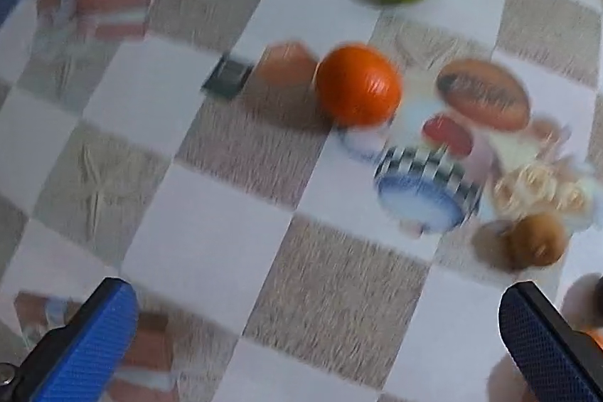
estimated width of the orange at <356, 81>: 38 mm
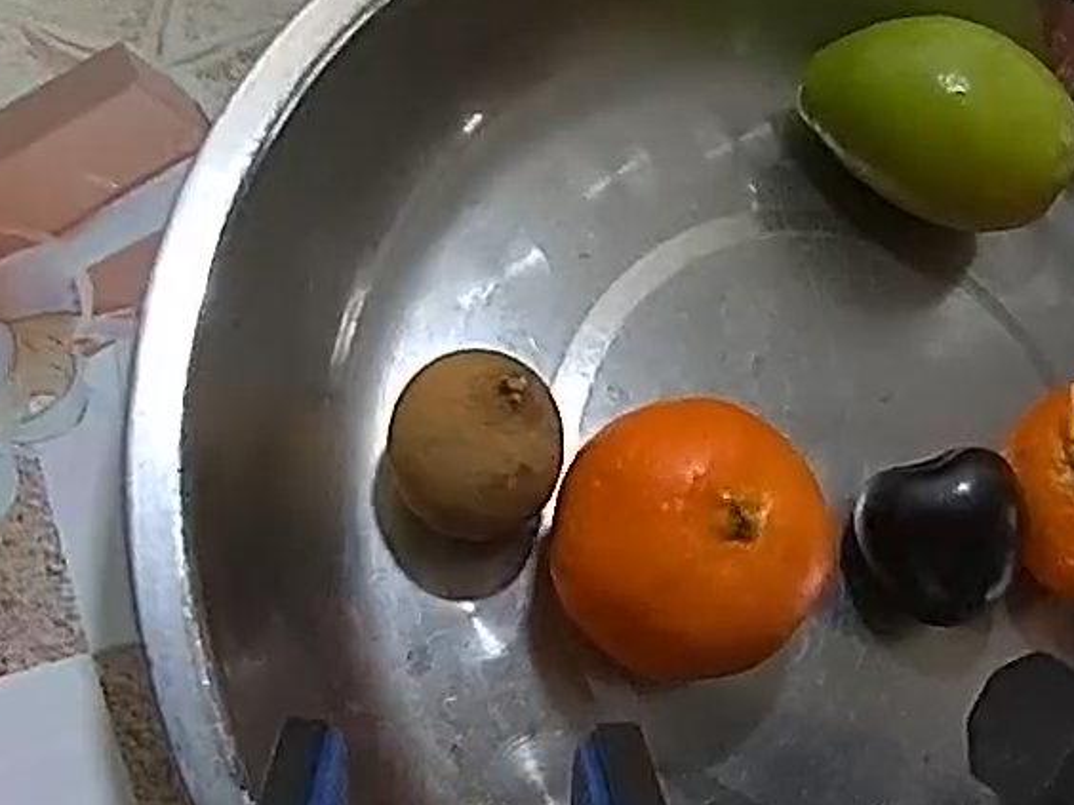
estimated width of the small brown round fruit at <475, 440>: 24 mm
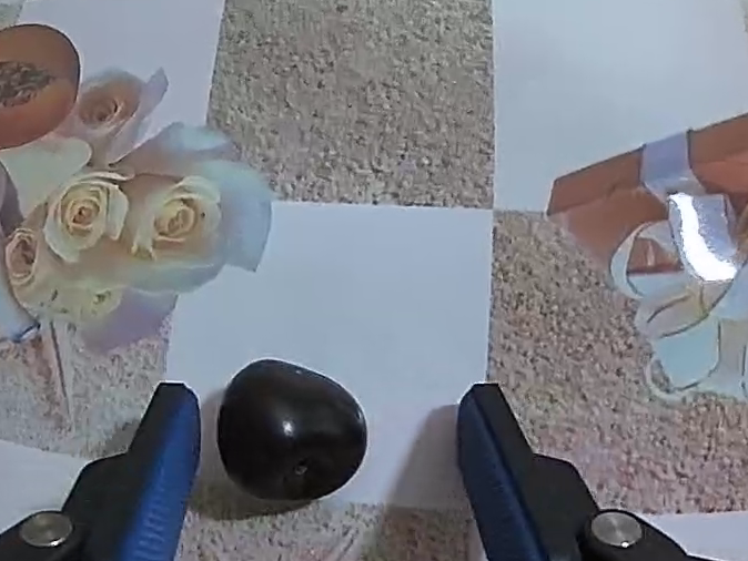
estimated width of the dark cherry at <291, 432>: 26 mm
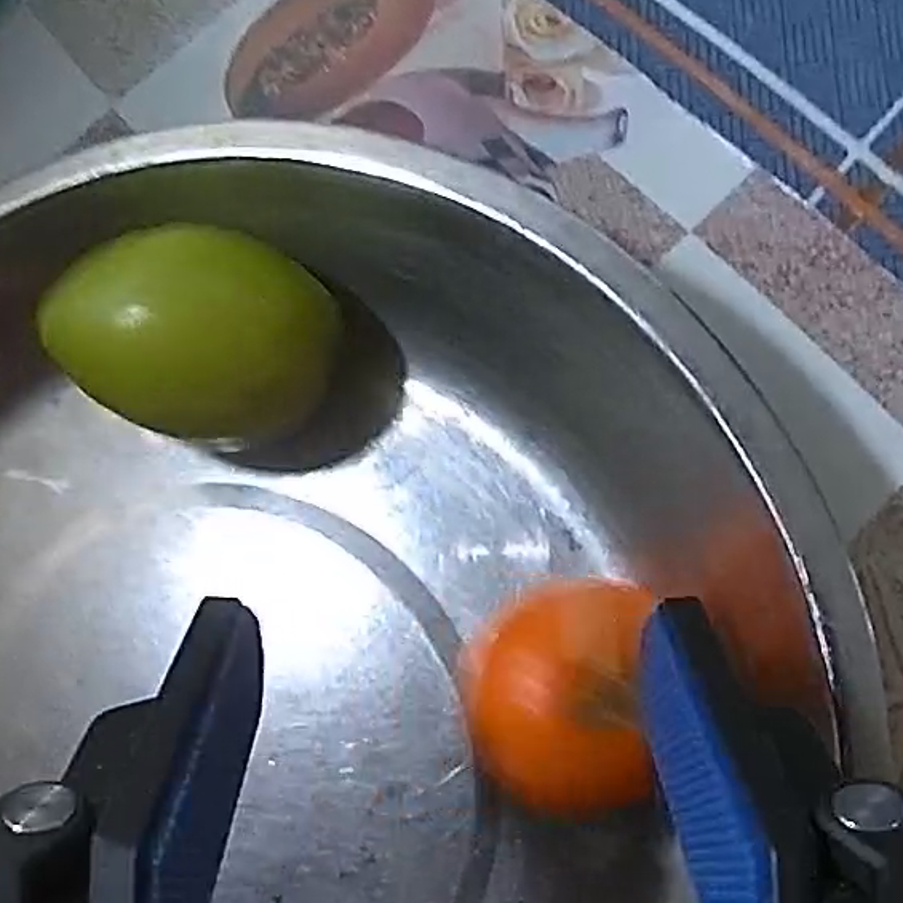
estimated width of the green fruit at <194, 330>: 38 mm
